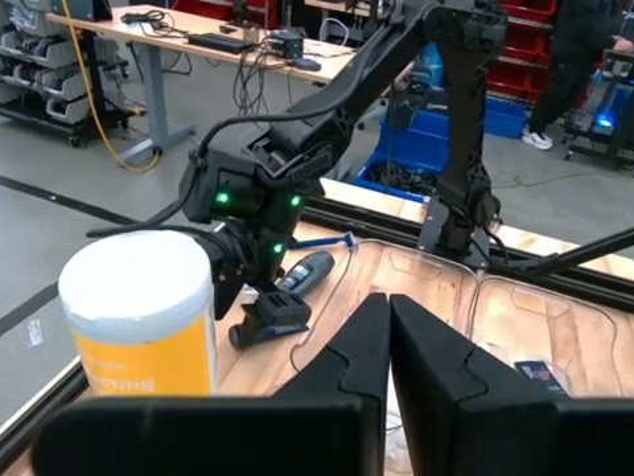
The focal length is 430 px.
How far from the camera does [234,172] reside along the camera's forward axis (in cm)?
43.8

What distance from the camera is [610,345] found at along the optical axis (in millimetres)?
604

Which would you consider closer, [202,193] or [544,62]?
[202,193]

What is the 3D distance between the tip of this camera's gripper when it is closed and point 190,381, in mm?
298

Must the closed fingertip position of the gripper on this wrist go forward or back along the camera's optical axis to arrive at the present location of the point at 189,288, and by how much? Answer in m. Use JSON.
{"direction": "forward", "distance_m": 0.218}

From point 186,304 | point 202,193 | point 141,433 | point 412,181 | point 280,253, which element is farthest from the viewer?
point 412,181

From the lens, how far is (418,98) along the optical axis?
2.448 metres

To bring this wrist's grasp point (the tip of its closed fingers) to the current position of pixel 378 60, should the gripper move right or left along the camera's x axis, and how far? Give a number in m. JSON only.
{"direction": "right", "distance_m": 0.047}

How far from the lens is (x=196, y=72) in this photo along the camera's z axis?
4416 millimetres

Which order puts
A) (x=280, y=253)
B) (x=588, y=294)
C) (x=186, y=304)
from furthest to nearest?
(x=588, y=294), (x=280, y=253), (x=186, y=304)

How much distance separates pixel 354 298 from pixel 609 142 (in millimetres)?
3936

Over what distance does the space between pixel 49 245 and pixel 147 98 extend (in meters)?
1.189

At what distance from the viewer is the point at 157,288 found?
0.323 meters

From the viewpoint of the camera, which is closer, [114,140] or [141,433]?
[141,433]

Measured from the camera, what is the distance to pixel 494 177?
3123 mm

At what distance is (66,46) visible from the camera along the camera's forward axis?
8.465ft

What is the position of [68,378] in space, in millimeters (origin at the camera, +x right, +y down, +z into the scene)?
(-266, 151, 476)

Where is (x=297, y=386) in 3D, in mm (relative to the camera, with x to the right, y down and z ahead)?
(-3, 22, 63)

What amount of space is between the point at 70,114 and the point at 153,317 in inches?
112.56

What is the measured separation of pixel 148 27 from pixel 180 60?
2.444 m

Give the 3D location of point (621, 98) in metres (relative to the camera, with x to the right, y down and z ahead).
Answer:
(2.675, -1.227, 3.531)

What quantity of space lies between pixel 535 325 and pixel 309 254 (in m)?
0.363

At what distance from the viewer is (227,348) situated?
1.796ft

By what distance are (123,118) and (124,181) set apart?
734 mm

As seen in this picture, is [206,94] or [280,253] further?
[206,94]

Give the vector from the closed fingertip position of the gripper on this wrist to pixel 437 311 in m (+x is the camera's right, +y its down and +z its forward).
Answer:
(0.165, 0.091, 0.527)

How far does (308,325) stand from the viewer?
23.29 inches
